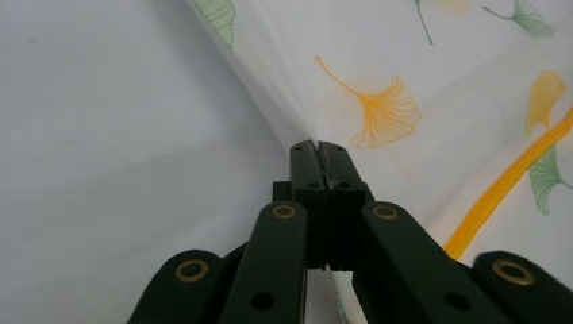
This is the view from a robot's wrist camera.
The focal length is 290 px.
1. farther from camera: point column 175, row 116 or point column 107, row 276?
Point column 175, row 116
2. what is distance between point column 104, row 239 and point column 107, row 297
Around 20 mm
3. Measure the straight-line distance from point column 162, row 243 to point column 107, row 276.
Around 20 mm
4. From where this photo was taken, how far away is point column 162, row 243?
Around 111 mm
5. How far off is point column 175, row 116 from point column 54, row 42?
Around 52 mm
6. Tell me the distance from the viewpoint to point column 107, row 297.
Around 101 mm
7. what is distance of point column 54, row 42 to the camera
Around 113 mm
